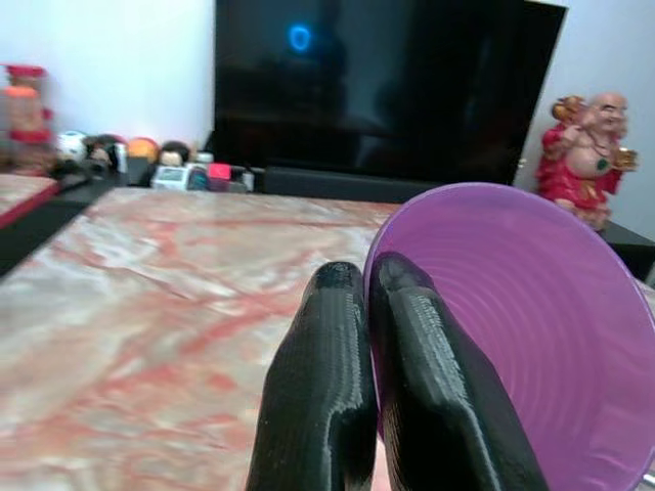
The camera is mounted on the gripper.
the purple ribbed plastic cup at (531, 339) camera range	12.4 cm
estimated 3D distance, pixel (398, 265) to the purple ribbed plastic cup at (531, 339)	6.4 cm
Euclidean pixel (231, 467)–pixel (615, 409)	24.6 cm
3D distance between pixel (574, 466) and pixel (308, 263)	47.2 cm
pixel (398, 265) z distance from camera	8.7 cm
